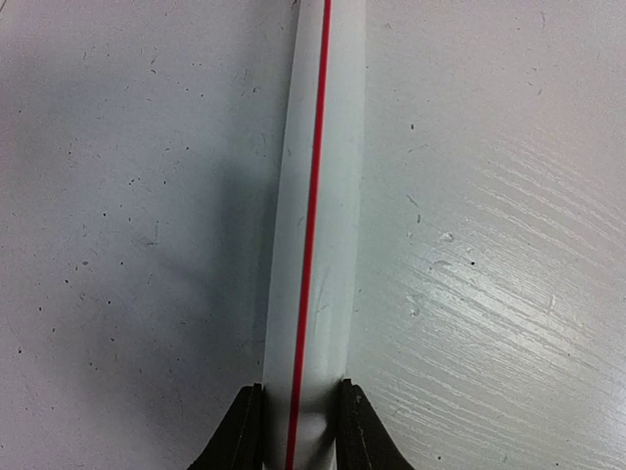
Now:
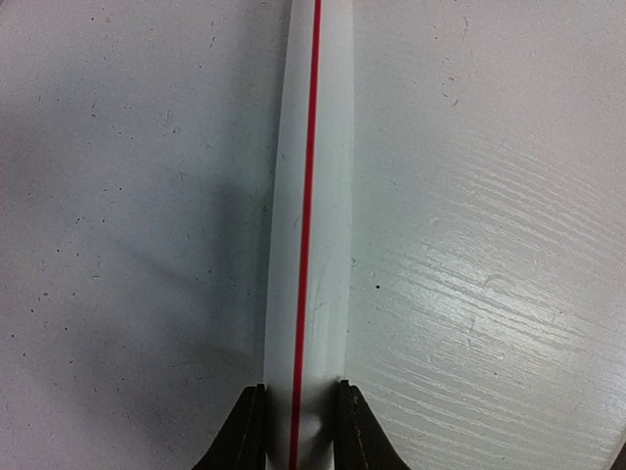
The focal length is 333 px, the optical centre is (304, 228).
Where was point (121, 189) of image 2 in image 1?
[188, 149]
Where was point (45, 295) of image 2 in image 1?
[84, 263]
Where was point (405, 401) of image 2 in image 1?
[487, 381]
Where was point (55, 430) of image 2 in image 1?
[84, 413]
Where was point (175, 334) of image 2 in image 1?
[248, 309]
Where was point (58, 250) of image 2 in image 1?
[104, 214]
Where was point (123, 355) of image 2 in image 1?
[180, 333]
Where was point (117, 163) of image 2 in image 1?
[184, 121]
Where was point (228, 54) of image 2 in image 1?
[313, 19]
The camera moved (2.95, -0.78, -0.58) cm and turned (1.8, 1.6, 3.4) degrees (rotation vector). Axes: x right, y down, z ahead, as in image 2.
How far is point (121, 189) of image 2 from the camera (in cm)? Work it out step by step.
In image 1: (188, 149)
Lens distortion: too large to triangulate
Depth by eye: about 13.3 cm
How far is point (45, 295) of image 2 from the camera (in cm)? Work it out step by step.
In image 1: (84, 263)
Lens distortion: too large to triangulate
Depth by eye: about 13.4 cm
